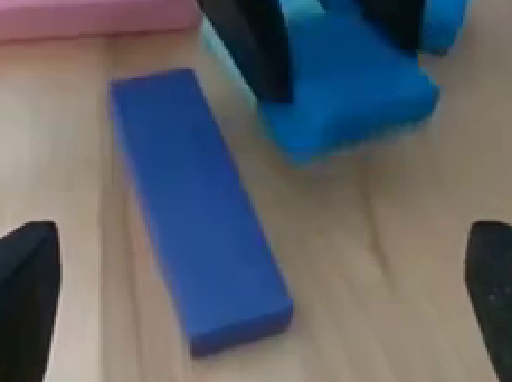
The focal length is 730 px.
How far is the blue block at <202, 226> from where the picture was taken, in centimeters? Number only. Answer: 17.3
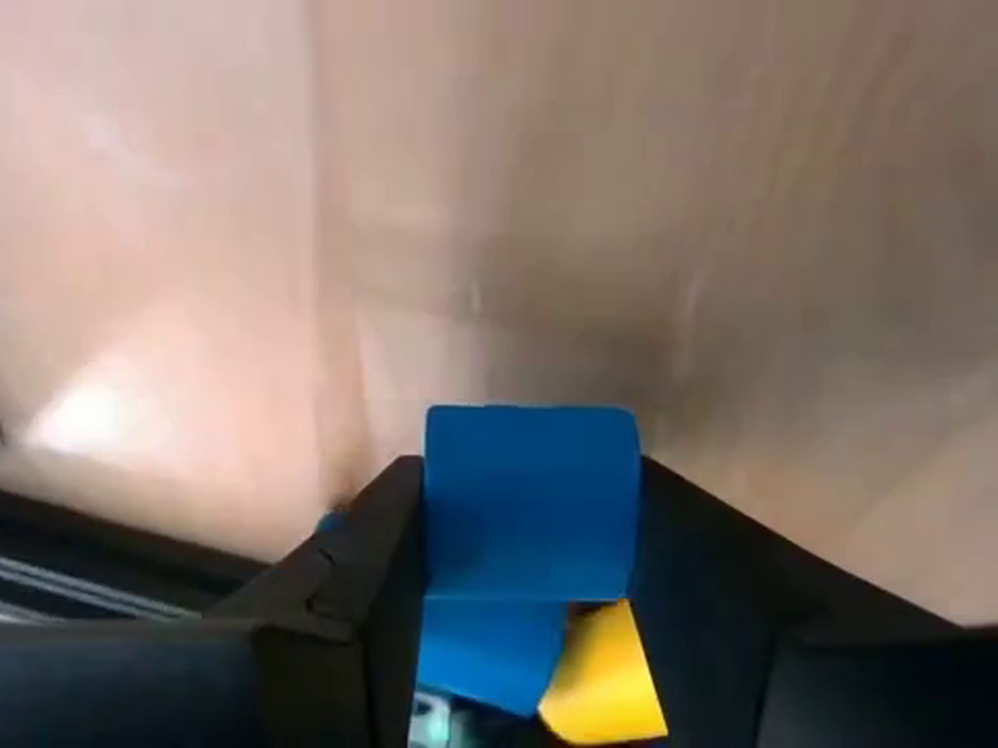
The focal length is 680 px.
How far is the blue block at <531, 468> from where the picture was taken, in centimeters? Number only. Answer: 9.0
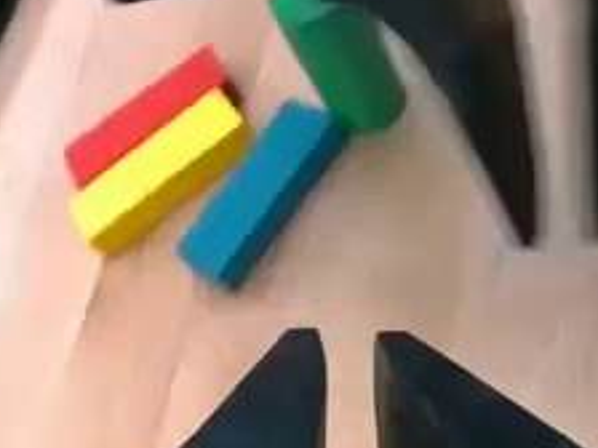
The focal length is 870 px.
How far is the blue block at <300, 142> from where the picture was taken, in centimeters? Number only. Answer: 31.1
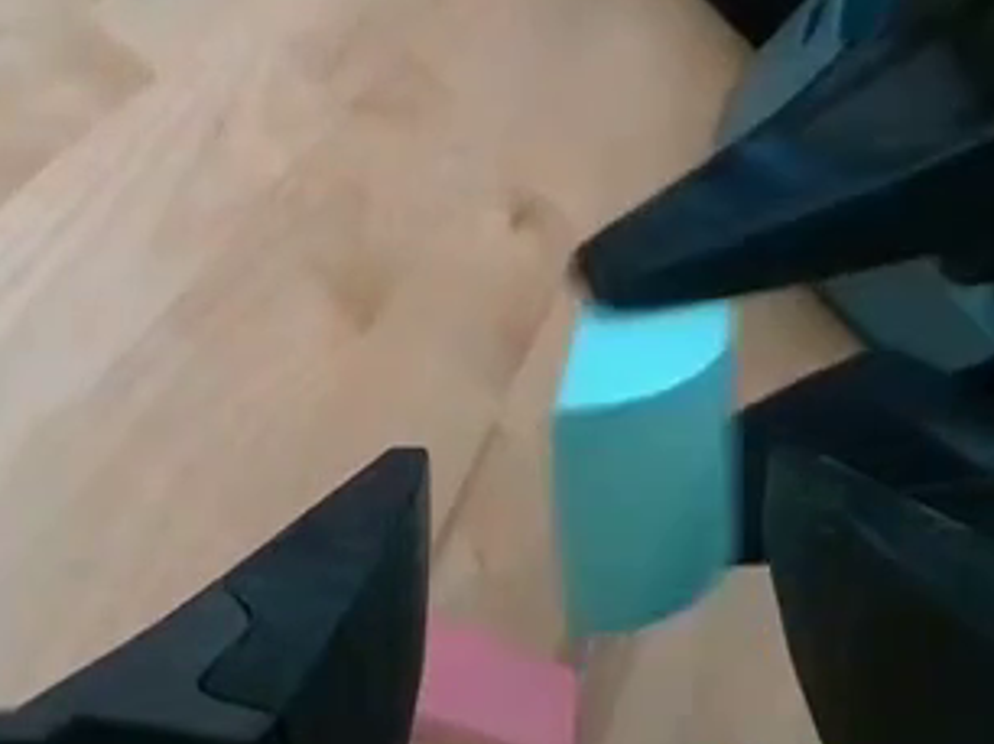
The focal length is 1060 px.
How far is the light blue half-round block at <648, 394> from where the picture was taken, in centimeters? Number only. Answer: 10.6
